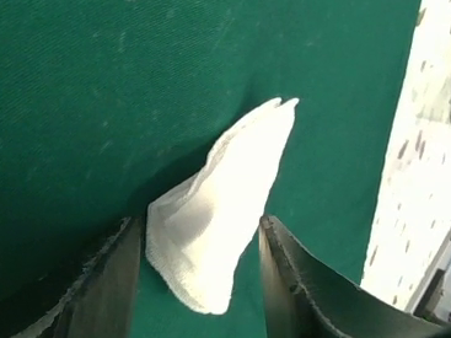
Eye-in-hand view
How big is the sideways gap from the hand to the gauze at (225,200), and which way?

right by 0.8 centimetres

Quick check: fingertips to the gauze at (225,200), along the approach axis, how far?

1.3 centimetres

